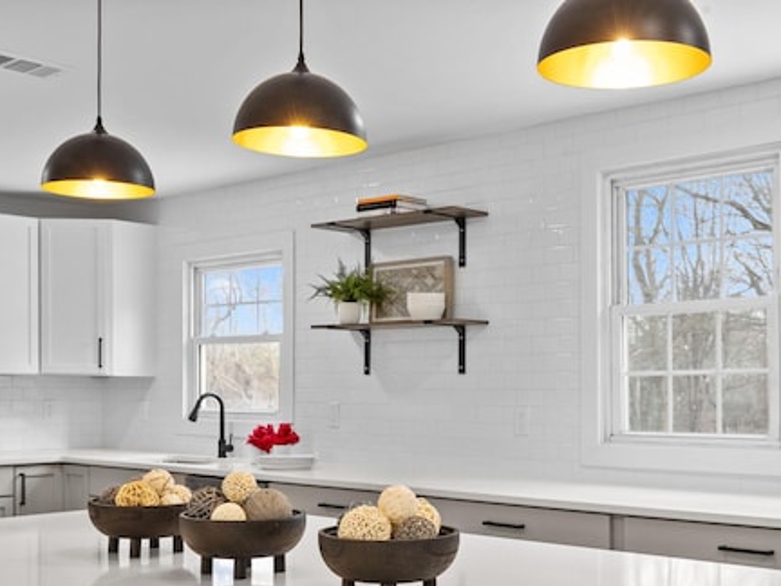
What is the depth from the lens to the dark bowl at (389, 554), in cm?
176.4
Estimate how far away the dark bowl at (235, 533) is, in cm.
198.4
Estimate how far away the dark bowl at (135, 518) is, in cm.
226.6
